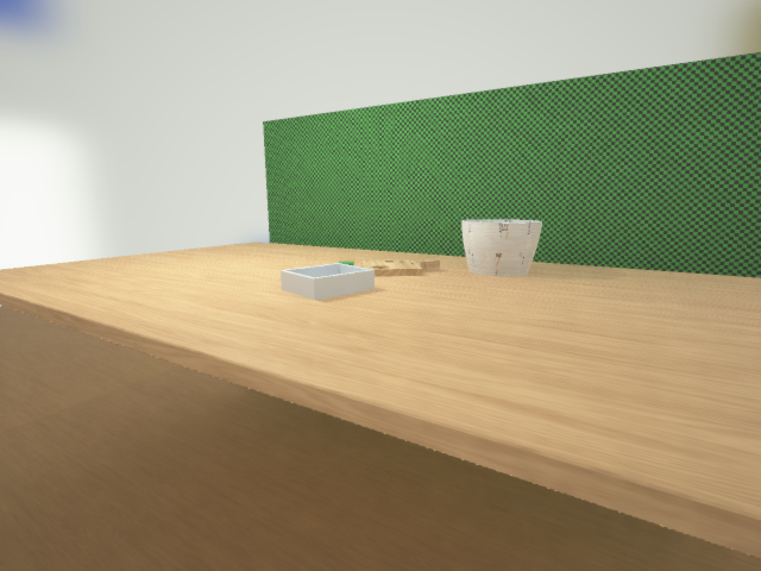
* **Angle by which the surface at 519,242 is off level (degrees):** 80
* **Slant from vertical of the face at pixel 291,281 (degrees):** 1
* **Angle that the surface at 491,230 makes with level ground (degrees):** 84
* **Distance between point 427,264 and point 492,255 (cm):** 18
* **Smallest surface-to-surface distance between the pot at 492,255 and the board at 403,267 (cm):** 14
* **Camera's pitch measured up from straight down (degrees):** 78
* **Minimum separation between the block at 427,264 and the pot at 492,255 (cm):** 7
